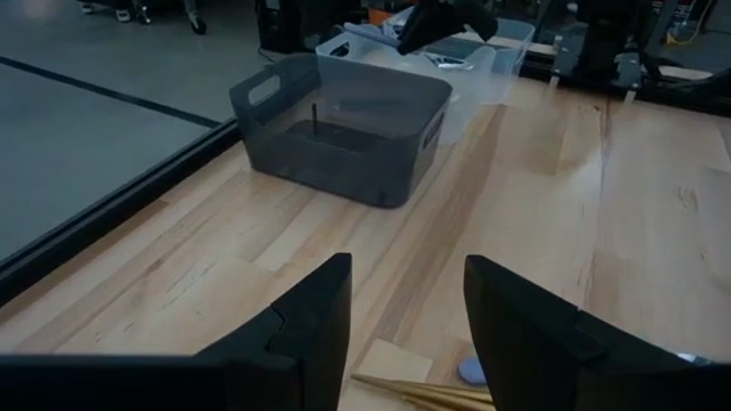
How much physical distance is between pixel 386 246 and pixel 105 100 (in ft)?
8.674

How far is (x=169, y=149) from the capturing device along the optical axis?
2.047 m

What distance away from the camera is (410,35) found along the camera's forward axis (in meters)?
0.486

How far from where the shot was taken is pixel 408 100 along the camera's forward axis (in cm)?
46.7

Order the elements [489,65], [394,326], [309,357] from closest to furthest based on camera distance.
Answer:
[309,357]
[394,326]
[489,65]

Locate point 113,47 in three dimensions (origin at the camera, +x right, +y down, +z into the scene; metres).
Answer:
(-1.825, -1.147, 3.124)

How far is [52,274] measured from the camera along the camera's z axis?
33.6 cm

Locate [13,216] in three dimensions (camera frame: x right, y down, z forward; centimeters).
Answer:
(-134.2, 4.1, 165.5)

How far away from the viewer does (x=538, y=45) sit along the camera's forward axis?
2.463 feet

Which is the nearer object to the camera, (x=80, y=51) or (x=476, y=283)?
(x=476, y=283)

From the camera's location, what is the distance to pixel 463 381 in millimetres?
275

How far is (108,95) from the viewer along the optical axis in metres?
2.503

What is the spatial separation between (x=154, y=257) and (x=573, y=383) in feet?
1.165

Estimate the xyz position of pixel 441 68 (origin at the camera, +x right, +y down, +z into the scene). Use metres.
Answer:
(0.101, -0.180, 0.562)

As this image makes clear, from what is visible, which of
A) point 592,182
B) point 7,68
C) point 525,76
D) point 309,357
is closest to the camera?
point 309,357

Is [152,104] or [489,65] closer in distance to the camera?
[489,65]

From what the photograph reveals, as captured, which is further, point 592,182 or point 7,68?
point 7,68

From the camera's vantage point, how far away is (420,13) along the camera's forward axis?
18.65 inches

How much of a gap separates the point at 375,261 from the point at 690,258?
275 mm

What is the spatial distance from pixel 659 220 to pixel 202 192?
44.4 centimetres

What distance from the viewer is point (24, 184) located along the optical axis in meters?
1.815

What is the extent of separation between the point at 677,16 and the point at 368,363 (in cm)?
430.0

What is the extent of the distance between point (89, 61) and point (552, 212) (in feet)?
10.988
